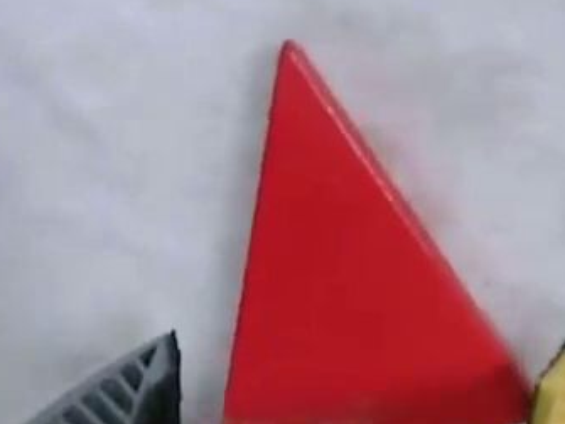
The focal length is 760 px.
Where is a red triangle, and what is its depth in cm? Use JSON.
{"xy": [371, 372], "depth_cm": 12.3}
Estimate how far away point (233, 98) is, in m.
0.131
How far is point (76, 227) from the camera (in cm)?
14.6
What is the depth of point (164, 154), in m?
0.137
